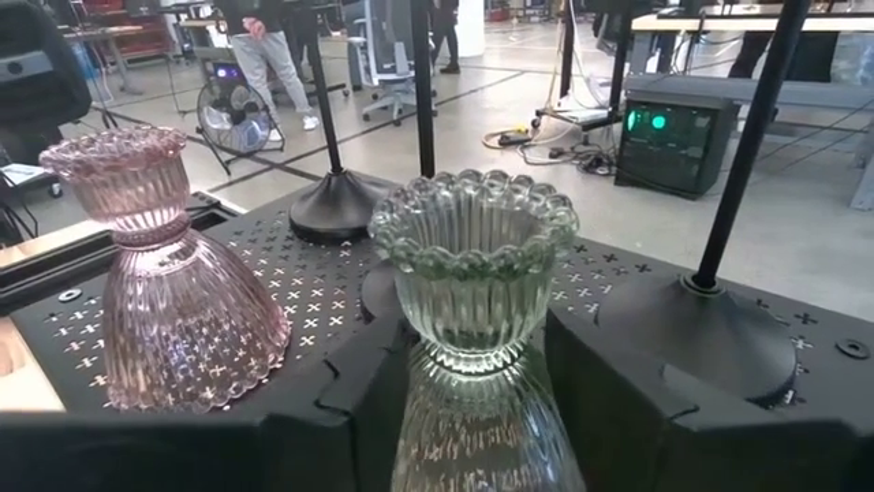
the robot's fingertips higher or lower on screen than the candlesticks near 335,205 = lower
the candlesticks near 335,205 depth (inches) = 10.2
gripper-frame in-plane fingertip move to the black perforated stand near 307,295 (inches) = left by 2.9; down by 1.6
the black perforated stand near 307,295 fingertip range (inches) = 5.0
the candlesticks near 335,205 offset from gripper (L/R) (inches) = left by 2.8
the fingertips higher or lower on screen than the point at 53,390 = higher
